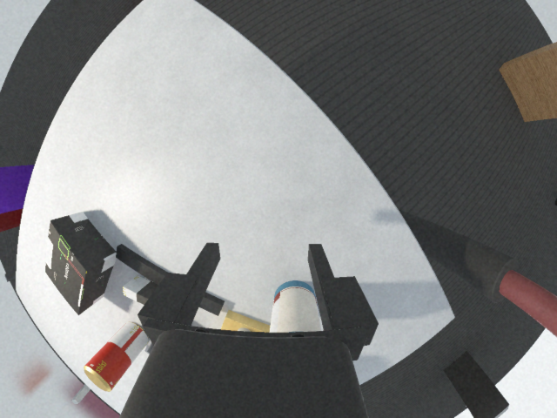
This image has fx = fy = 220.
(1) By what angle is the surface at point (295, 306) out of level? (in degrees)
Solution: 90
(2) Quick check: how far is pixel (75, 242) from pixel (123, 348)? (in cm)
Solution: 17.4
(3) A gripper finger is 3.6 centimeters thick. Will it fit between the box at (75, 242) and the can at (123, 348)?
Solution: Yes.
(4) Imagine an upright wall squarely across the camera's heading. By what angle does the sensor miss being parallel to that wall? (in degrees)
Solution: 80
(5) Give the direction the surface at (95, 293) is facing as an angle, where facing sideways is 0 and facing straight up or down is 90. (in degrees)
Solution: 0
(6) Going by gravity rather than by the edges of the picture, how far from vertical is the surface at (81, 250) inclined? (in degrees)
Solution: 0
